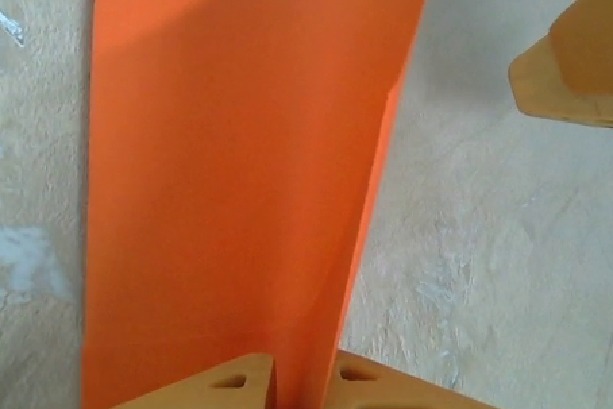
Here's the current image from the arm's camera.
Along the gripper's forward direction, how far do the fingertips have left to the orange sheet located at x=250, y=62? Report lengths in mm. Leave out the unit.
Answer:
56
